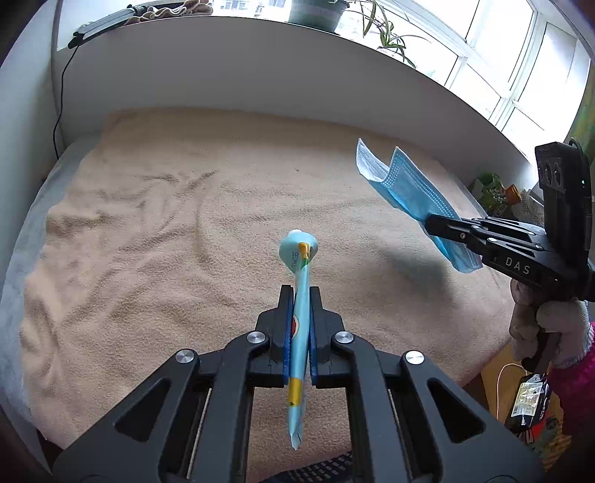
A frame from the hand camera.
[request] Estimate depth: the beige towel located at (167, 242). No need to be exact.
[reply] 0.16 meters
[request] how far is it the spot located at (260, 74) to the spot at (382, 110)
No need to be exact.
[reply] 0.23 meters
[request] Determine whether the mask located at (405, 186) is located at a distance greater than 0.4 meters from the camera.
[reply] no
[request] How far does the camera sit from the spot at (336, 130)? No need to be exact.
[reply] 0.37 meters
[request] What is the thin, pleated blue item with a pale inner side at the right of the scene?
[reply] A disposable face mask
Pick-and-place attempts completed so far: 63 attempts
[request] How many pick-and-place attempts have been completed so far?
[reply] A total of 63 attempts have been completed so far.
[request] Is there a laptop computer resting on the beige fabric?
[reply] No, there is not.
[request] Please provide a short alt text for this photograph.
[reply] Two black grippers hold light-blue items above a beige cloth near a bright window.
